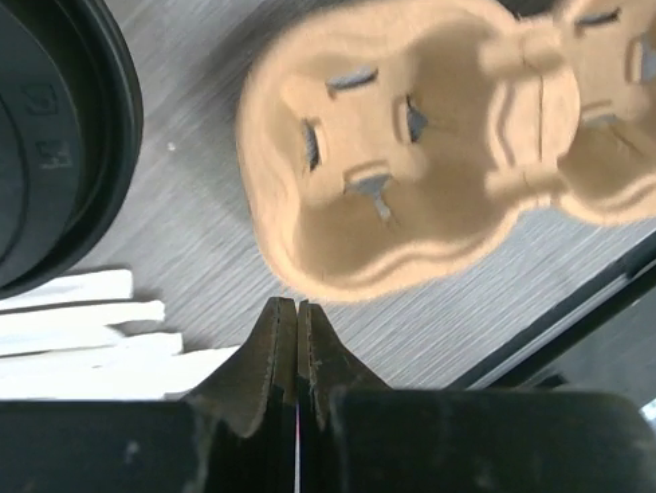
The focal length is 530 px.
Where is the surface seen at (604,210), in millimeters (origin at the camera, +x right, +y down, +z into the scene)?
(111, -15, 216)

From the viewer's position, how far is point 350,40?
6.44 inches

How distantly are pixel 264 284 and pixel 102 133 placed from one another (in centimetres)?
15.3

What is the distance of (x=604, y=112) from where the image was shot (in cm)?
24.6

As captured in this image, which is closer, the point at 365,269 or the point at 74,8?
the point at 74,8

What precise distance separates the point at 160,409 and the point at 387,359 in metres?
0.273

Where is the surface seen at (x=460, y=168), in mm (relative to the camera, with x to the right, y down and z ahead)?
(53, -31, 214)

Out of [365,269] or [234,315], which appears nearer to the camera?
[365,269]

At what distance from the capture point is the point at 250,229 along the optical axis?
0.233m

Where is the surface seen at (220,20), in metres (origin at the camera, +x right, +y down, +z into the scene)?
(-0.039, -0.081, 0.188)

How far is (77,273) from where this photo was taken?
0.221 m

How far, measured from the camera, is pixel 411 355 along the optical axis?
0.990 feet

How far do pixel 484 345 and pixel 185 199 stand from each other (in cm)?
19.6

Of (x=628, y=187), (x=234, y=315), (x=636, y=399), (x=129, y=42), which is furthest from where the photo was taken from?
(x=636, y=399)

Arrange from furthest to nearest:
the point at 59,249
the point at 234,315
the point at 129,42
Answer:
1. the point at 234,315
2. the point at 129,42
3. the point at 59,249

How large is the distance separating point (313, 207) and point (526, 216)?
120mm

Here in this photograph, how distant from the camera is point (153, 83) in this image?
7.55 inches

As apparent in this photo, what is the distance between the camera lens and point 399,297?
27.7 cm

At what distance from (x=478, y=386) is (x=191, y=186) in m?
0.230

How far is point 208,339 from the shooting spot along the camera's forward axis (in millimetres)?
257

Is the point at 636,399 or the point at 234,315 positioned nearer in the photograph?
the point at 234,315

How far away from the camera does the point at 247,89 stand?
160mm

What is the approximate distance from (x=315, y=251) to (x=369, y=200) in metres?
0.047
